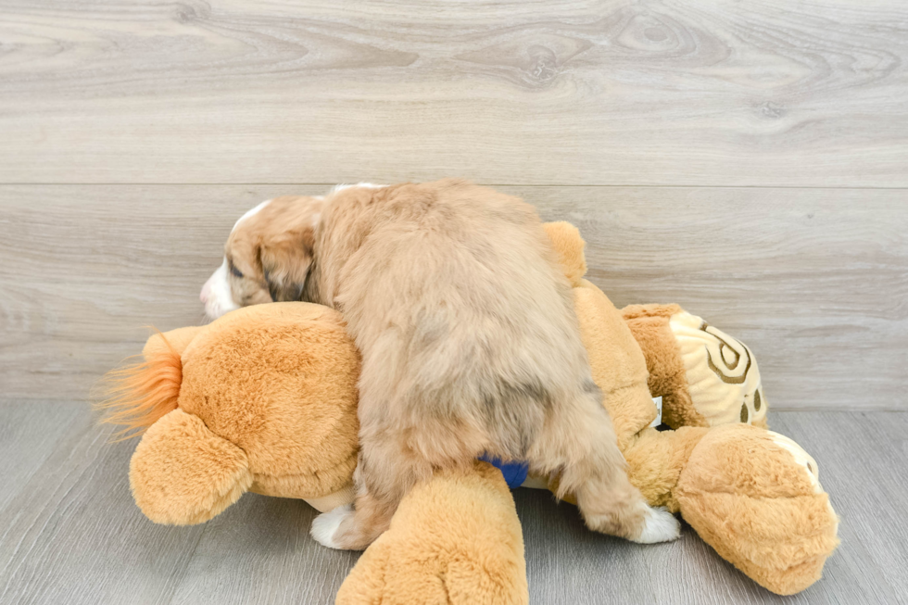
Tell me the distance from the camera to the puppy.
about 55.7 cm
The spot at pixel (466, 246) is how far from the camera?
about 59.2 cm
Let me know the depth of the spot at pixel (476, 378).
about 54.8 cm
